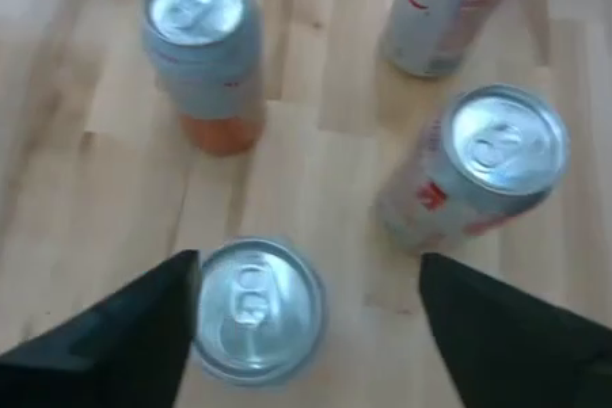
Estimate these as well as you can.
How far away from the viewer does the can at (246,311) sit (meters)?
0.174 m
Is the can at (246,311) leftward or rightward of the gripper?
Left
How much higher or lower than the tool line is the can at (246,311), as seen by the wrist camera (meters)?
Down by 0.047 m
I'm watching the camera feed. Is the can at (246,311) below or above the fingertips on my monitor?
Below
